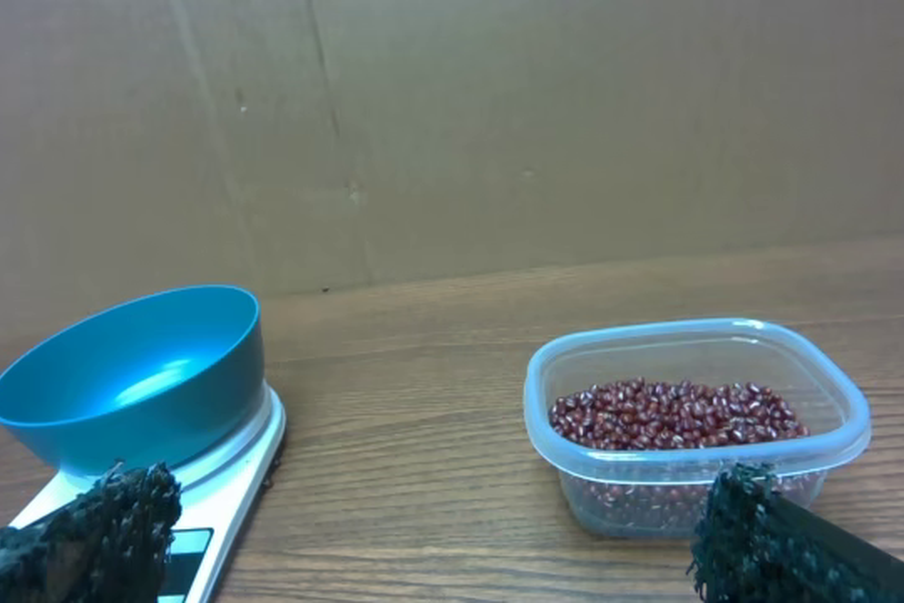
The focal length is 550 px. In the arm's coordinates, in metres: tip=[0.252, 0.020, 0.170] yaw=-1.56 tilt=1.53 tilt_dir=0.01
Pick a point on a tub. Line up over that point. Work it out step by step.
Tub: pixel (692, 486)
Spot straight below the gripper: below the image
Gap right in the image: about 0.092 m
Gap up in the image: about 0.108 m
Image right, in the arm's axes = (cos(yaw), sin(yaw)) = (cos(-1.56), sin(-1.56)) = (0.011, -1.000)
Image up, in the arm's axes = (-sin(yaw), cos(yaw)) = (1.000, 0.011)
Move = gap right * image right + gap up * image up = 0.092 * (0.011, -1.000) + 0.108 * (1.000, 0.011) = (0.109, -0.091) m
Goal = tip + move = (0.252, 0.020) + (0.109, -0.091) = (0.361, -0.071) m
Distance to move = sqrt(0.109^2 + (-0.091)^2) = 0.142 m
Lined up already (within 0.02 m)? 0.142 >= 0.02, so no
